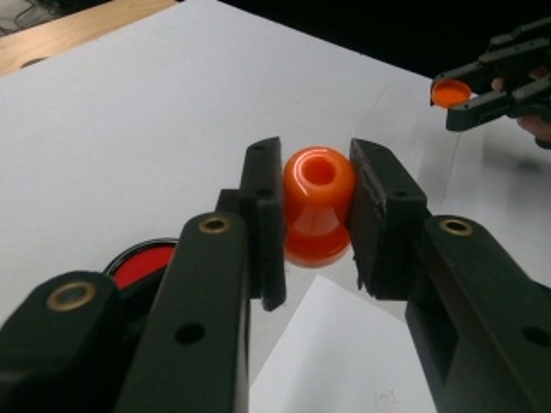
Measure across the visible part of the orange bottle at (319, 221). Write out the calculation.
Physical size ≈ 3.3 cm
Opposite edges: (319, 147), (319, 267)
Size in the image = 267 - 147 = 120 px
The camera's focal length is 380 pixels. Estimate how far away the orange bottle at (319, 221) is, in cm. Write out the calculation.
Distance = focal length * physical size / size in the image = 380 * 3.3 / 120 = 10.4 cm
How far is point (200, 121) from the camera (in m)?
0.329
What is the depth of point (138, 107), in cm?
32.8
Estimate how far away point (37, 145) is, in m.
0.276
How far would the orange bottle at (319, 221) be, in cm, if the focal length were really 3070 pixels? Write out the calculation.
Distance = focal length * physical size / size in the image = 3070 * 3.3 / 120 = 84.4 cm
